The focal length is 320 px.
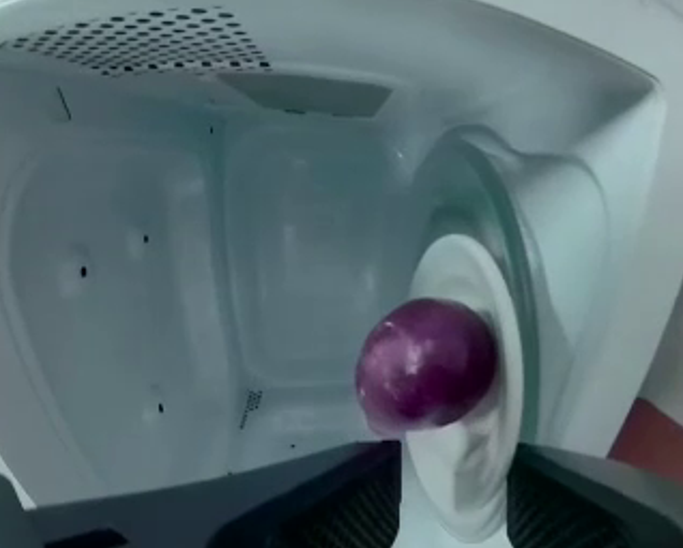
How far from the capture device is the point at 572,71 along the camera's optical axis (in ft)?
0.181

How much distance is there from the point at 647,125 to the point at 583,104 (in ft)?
0.063

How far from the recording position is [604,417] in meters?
0.074

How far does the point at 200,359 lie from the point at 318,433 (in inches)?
5.34

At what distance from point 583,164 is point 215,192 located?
271 mm

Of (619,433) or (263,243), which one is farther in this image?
(263,243)

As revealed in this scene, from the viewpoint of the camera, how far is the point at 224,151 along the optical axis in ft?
0.886

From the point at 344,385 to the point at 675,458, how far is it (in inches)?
12.77

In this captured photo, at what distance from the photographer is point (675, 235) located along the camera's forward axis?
0.053 meters

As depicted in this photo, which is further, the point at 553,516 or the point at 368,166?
the point at 368,166

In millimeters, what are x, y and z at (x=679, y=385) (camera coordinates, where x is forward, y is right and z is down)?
(65, 108, 38)

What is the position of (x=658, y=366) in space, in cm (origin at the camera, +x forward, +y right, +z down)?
(7.5, 10.8, 3.3)

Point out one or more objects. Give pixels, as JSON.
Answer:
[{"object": "eggplant", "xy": [428, 364]}, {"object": "plate", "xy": [456, 488]}]

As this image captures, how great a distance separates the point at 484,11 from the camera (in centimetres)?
4.7

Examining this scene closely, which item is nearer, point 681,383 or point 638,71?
point 638,71

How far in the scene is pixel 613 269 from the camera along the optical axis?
2.50 inches

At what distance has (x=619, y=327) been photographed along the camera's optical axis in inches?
2.49

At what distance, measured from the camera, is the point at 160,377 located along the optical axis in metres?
0.236
